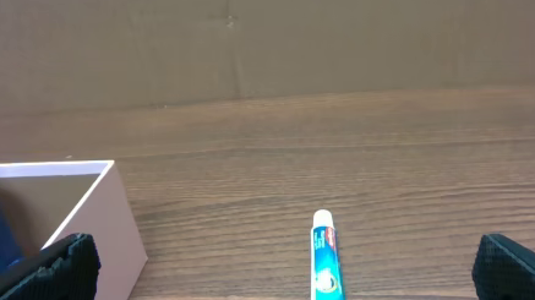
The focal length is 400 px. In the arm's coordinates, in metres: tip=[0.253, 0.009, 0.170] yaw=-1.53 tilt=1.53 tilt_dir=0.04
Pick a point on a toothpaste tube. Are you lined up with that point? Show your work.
Toothpaste tube: at (323, 279)
Spot straight below the gripper: below the image
Offset right in the image: about 0.016 m
Offset up in the image: about 0.136 m
Image right, in the arm's axes = (cos(yaw), sin(yaw)) = (cos(-1.53), sin(-1.53)) = (0.041, -0.999)
Image up, in the arm's axes = (-sin(yaw), cos(yaw)) = (0.999, 0.041)
Move = offset right * image right + offset up * image up = 0.016 * (0.041, -0.999) + 0.136 * (0.999, 0.041) = (0.137, -0.010) m
New position = tip + move = (0.253, 0.009) + (0.137, -0.010) = (0.390, -0.001) m
Distance to move = sqrt(0.137^2 + (-0.010)^2) = 0.137 m
Lined up (within 0.02 m)? 0.137 >= 0.02, so no
